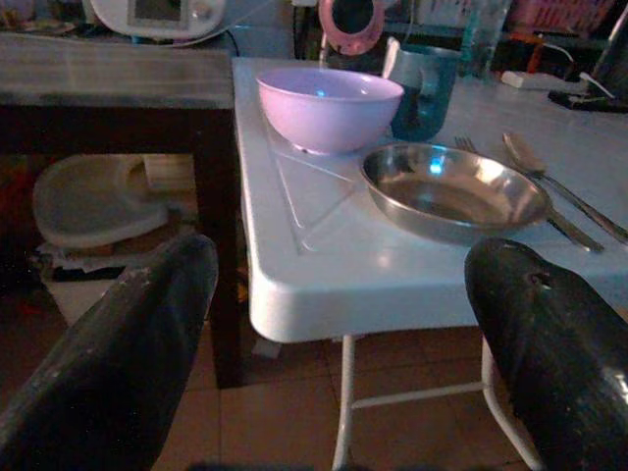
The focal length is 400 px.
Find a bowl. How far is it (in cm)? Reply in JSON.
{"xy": [330, 112], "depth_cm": 33.7}
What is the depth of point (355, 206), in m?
0.319
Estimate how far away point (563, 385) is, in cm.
6.5
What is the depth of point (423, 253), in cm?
27.2
